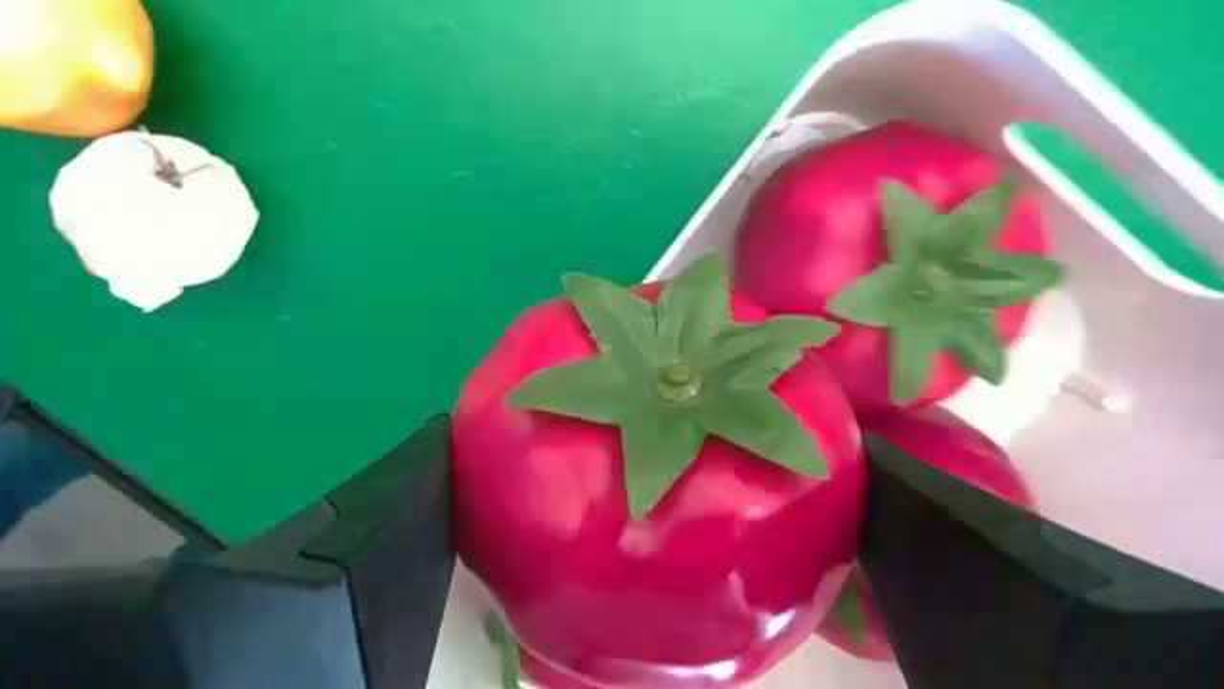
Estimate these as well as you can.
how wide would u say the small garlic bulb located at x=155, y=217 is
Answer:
0.045 meters
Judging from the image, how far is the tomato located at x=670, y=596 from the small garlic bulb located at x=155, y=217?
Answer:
0.172 meters
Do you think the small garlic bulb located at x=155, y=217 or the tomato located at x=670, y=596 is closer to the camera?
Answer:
the tomato
